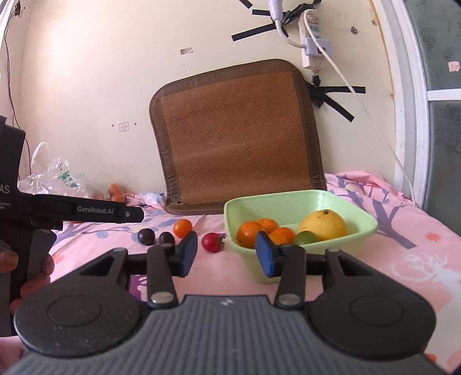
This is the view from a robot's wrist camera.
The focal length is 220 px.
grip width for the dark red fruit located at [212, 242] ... 2.8 centimetres
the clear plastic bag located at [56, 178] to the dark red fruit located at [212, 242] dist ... 50.9 centimetres
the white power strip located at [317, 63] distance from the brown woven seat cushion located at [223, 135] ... 28.2 centimetres
